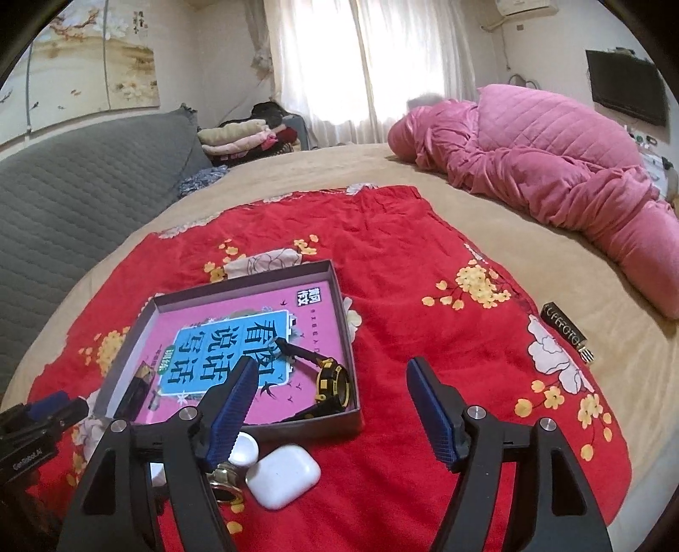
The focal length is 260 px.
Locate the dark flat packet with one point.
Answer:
[566, 333]

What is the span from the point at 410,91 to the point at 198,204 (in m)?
2.52

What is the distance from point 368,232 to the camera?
468 millimetres

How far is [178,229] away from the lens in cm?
66.8

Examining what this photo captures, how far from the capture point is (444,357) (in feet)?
0.80

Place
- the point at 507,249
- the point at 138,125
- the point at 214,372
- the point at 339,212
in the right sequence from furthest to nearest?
the point at 138,125, the point at 339,212, the point at 507,249, the point at 214,372

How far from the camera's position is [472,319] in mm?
265

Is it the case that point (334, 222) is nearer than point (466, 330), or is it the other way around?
point (466, 330)

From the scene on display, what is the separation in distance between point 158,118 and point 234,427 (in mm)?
1783

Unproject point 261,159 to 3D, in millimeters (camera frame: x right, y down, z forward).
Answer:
(-483, -867, 1525)

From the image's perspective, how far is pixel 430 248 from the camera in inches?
15.90

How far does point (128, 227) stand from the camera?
32.52 inches

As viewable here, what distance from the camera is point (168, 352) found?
291 mm

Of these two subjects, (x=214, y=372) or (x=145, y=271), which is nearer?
(x=214, y=372)

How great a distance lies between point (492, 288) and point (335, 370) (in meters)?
0.24

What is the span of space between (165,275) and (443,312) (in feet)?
1.65

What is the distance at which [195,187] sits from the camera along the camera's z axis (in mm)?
1213

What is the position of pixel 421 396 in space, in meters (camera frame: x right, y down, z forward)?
(0.034, 0.041, 0.092)
